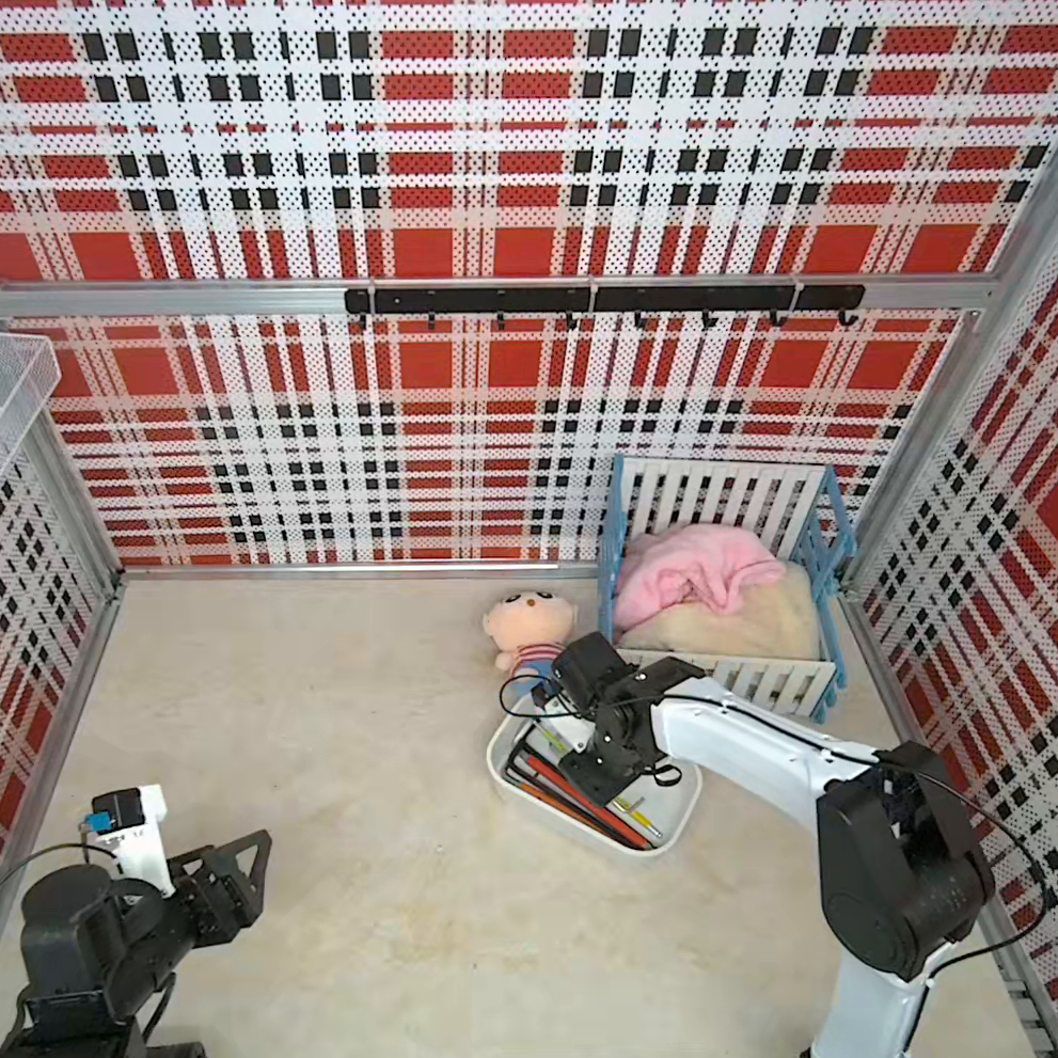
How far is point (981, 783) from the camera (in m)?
0.982
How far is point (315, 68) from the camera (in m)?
0.753
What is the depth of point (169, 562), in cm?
127.4
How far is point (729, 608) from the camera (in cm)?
101.1
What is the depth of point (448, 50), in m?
0.742
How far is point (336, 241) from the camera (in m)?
0.886
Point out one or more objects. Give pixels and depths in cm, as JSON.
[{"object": "plush doll pink head", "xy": [534, 618], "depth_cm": 106.7}, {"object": "cream fluffy blanket", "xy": [663, 572], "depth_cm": 102.1}, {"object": "pink fleece blanket", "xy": [664, 564], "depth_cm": 100.9}]
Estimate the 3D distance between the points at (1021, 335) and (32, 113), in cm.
110.8
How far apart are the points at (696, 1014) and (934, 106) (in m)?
0.962
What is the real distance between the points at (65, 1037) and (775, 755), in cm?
51.5
